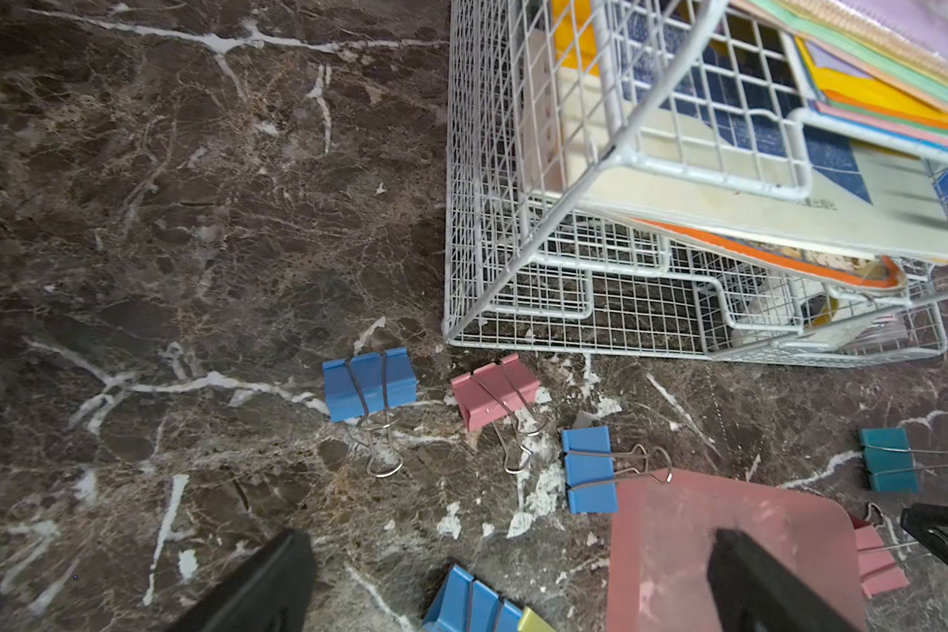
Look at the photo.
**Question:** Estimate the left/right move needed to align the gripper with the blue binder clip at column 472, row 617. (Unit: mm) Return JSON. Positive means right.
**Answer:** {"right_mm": -21}

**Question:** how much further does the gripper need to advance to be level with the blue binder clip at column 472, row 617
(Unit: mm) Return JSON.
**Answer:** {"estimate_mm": 74}

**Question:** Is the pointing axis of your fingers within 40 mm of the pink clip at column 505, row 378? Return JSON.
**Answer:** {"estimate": false}

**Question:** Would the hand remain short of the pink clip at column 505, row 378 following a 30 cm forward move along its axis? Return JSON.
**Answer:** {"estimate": false}

